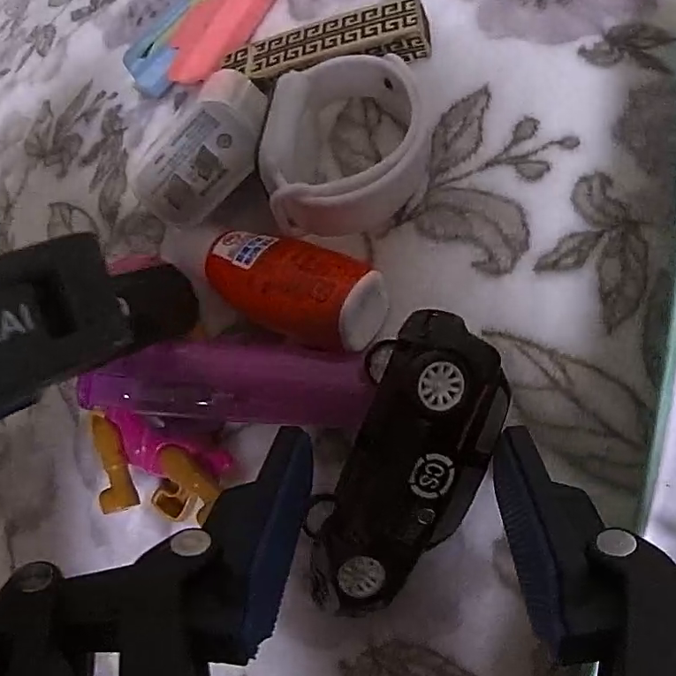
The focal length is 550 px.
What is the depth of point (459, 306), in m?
0.144
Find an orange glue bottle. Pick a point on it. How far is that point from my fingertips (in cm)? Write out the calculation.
Where the fingertips would meet: at (404, 447), depth ≈ 12.9 cm
Orange glue bottle: at (313, 294), depth ≈ 13.4 cm
Ahead = object depth - fingertip depth = 13.4 - 12.9 = 0.5 cm
Right of the fingertips ≈ -2.3 cm
Down from the fingertips ≈ -3.7 cm
Distance = √(ahead² + right² + down²) = √(0.5² + (-2.3)² + (-3.7)²) = 4.4 cm
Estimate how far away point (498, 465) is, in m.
0.107
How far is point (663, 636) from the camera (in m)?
0.054
